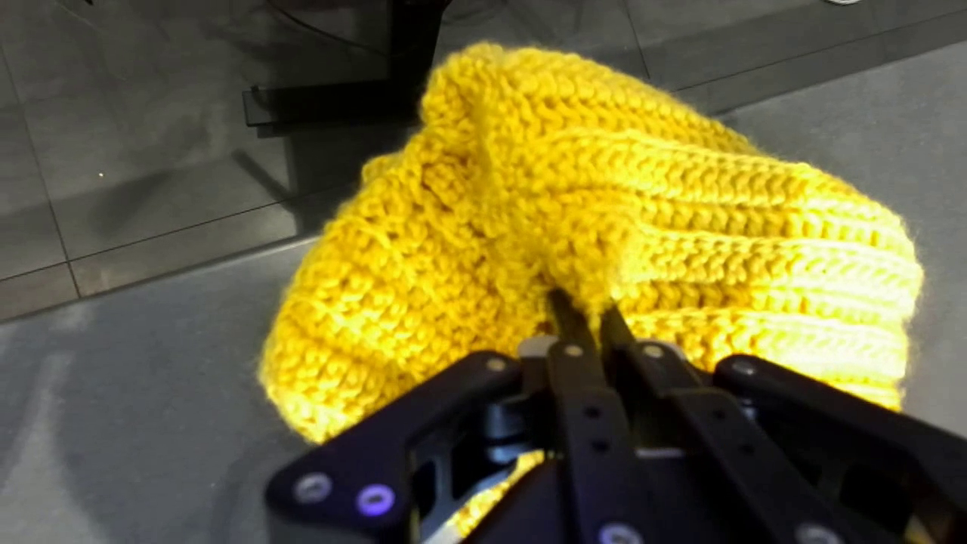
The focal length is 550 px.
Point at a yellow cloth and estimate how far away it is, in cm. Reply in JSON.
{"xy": [424, 265], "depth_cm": 17.1}
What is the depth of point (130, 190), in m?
1.01
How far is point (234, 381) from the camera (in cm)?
18.9
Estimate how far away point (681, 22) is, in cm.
113.8
